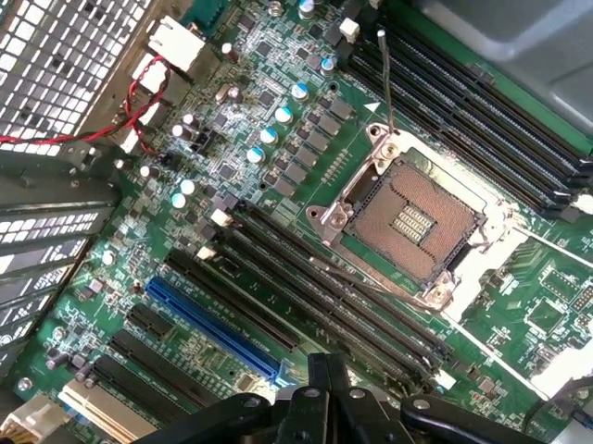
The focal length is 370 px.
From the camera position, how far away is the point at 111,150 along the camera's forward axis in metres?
0.203

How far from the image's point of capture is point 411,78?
19.2 cm

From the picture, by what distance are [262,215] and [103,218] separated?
0.093 m

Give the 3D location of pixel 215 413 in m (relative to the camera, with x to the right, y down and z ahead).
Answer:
(-0.021, 0.049, 0.094)

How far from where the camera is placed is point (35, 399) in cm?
22.1

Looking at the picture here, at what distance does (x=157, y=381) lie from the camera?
8.73 inches

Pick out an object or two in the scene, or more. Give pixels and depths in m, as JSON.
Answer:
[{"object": "open processor socket", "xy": [417, 217], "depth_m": 0.203}]

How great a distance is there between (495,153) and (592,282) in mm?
93

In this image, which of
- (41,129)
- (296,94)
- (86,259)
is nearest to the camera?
(41,129)

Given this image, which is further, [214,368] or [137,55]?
[214,368]

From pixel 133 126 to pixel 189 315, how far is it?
10.6 centimetres

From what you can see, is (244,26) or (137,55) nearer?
(137,55)

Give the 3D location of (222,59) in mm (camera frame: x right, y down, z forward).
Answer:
(-40, -93, 201)

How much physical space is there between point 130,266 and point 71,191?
0.186 feet

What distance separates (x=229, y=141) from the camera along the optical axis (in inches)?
8.10

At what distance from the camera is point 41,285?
19.9cm

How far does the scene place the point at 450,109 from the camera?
0.628 ft

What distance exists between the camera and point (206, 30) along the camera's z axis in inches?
7.78
